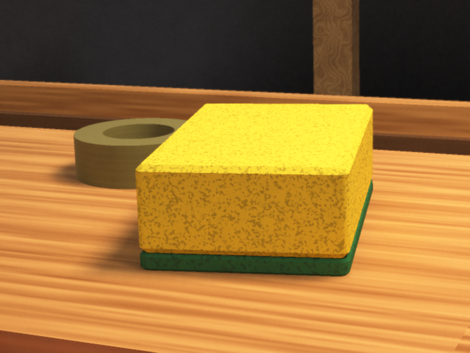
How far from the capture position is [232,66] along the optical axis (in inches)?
152.18

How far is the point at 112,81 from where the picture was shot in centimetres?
409.0

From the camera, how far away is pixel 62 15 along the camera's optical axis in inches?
162.19

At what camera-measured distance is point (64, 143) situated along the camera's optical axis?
1.948ft

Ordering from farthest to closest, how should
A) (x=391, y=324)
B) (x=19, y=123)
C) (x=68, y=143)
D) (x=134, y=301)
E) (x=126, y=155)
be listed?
(x=19, y=123)
(x=68, y=143)
(x=126, y=155)
(x=134, y=301)
(x=391, y=324)

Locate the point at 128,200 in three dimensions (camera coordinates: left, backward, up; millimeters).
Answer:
(44, -485, -10)

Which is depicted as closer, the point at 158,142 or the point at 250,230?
the point at 250,230

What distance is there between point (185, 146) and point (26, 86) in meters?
0.422

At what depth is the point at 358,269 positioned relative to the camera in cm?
39.2

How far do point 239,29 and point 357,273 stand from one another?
3471 mm

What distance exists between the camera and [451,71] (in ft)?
11.604

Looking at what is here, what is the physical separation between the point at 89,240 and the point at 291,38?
11.003 feet

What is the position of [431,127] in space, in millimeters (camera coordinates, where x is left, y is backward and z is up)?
(-117, -706, 29)

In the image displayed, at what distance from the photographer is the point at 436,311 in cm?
35.3

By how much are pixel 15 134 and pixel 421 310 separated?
319 mm

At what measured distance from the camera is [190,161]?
0.392m

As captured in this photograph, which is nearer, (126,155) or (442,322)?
(442,322)
